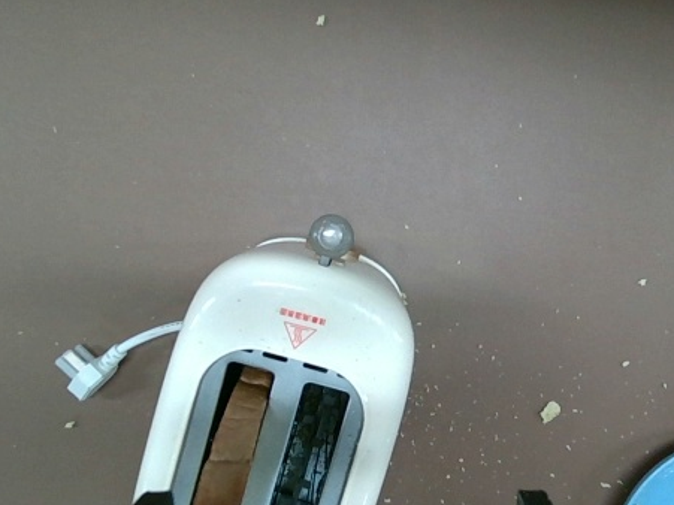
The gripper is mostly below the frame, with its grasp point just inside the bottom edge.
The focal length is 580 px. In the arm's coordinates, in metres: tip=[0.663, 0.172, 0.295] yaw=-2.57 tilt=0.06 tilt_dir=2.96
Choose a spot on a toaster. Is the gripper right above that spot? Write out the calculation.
Toaster: pixel (351, 324)
Going straight down, the gripper lands at: (352, 369)
Offset right in the image ≈ 0.001 m
Offset up in the image ≈ 0.023 m
Image right, in the arm's axes = (cos(yaw), sin(yaw)) = (cos(-2.57), sin(-2.57)) = (-0.841, -0.541)
Image up, in the arm's axes = (-sin(yaw), cos(yaw)) = (0.541, -0.841)
Move = offset right × image right + offset up × image up = 0.001 × (-0.841, -0.541) + 0.023 × (0.541, -0.841) = (0.012, -0.020) m
Goal = tip + move = (0.663, 0.172) + (0.012, -0.020) = (0.675, 0.152) m
Distance to move = √(0.012² + (-0.020)²) = 0.023 m
Lined up (within 0.02 m)? 0.023 ≥ 0.02, so no
